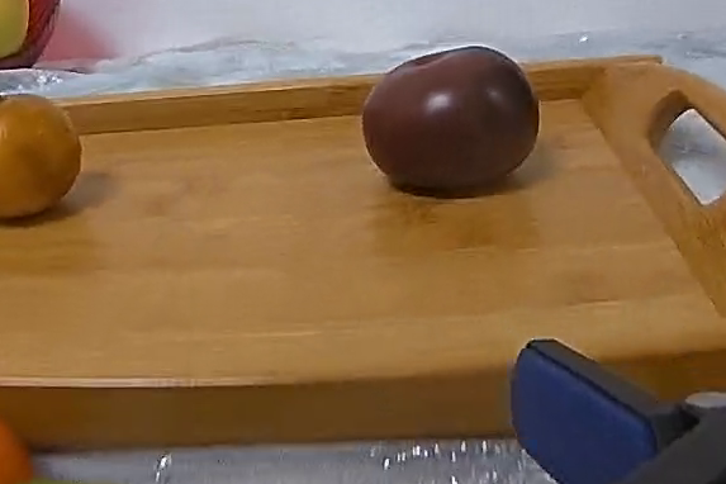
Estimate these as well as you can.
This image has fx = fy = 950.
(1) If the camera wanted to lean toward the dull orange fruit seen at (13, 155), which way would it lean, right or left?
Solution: Left
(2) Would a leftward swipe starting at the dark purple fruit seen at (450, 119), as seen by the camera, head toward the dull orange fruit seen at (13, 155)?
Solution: Yes
